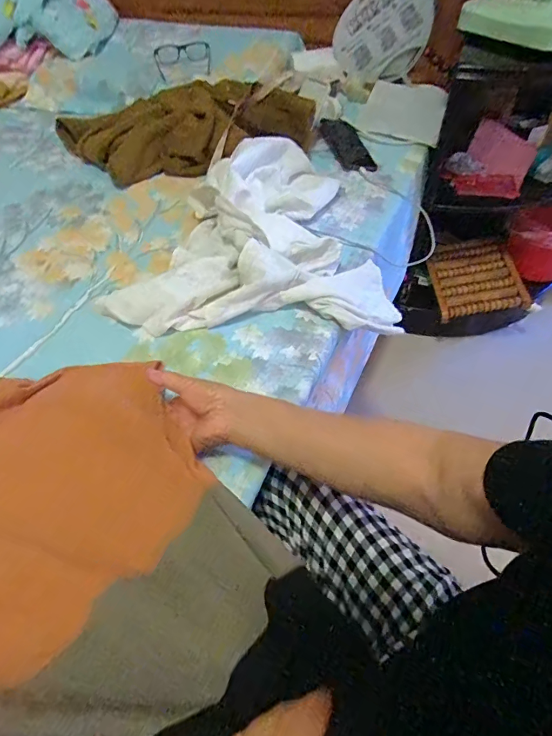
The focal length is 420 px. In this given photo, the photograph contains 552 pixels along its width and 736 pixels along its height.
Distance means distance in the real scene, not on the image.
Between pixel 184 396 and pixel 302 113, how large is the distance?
625mm

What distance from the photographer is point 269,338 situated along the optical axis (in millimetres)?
591

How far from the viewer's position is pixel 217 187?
2.134ft

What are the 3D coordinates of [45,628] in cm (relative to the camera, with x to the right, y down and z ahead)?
(-19.0, 21.4, 34.9)

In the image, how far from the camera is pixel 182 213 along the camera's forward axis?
2.522 feet

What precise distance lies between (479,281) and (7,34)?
1309 millimetres

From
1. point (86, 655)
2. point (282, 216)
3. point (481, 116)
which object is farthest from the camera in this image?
point (481, 116)

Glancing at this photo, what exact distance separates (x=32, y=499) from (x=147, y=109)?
770mm

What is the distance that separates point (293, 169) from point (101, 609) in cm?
70.8

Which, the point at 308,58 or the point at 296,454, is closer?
the point at 296,454

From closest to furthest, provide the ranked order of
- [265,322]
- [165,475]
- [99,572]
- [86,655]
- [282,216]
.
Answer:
[86,655], [99,572], [165,475], [265,322], [282,216]

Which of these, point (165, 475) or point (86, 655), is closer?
point (86, 655)

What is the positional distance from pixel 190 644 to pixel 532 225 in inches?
44.66

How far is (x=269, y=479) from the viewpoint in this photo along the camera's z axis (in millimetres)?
527

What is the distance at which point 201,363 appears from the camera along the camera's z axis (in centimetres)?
56.3

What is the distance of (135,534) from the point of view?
381 mm

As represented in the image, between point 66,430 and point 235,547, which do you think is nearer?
point 235,547

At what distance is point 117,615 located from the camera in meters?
0.337

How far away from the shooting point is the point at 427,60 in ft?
3.348

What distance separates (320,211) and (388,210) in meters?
0.153

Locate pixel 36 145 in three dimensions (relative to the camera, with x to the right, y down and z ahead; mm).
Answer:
(-537, -499, 951)

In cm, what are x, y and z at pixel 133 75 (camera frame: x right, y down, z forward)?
(-33.9, -69.3, 100.6)

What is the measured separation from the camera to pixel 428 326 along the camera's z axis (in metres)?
1.215
